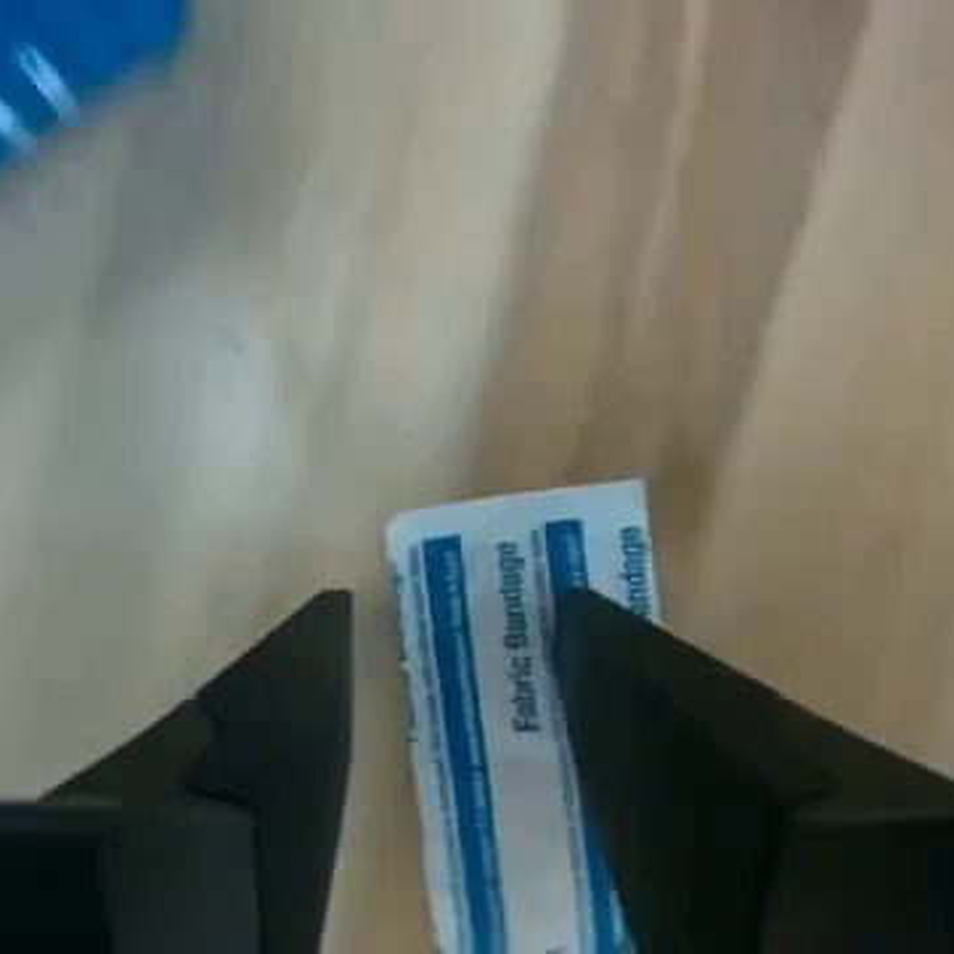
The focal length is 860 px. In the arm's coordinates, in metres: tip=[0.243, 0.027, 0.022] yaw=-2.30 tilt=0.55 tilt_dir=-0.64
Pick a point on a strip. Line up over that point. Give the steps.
Strip: at (515, 695)
Going straight down, the gripper lands at: (460, 635)
Offset right in the picture: about 0.007 m
Offset up in the picture: about -0.008 m
Picture right, in the arm's axes = (cos(yaw), sin(yaw)) = (cos(-2.30), sin(-2.30)) = (-0.666, -0.746)
Picture up, in the arm's axes = (-sin(yaw), cos(yaw)) = (0.746, -0.666)
Move = offset right * picture right + offset up * picture up = 0.007 * (-0.666, -0.746) + (-0.008) * (0.746, -0.666) = (-0.011, 0.000) m
Goal = tip + move = (0.243, 0.027) + (-0.011, 0.000) = (0.232, 0.027) m
Length of the move = sqrt((-0.011)^2 + 0.000^2) = 0.011 m
Lined up before moving (within 0.02 m)? 0.011 < 0.02, so yes
